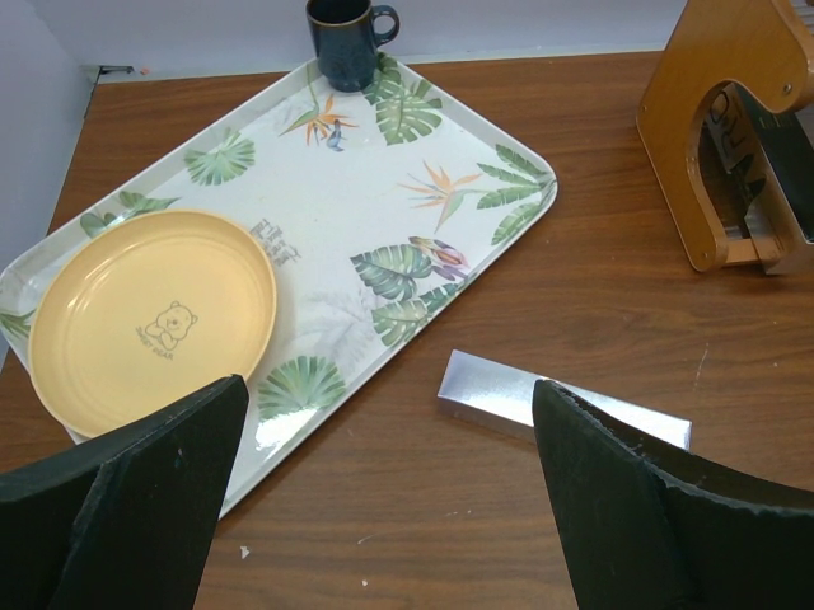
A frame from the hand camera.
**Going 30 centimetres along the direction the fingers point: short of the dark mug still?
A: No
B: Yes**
B

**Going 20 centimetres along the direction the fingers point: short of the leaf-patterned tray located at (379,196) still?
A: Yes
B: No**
A

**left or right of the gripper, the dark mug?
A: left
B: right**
A

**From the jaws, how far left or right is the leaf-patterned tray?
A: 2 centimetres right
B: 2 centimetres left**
B

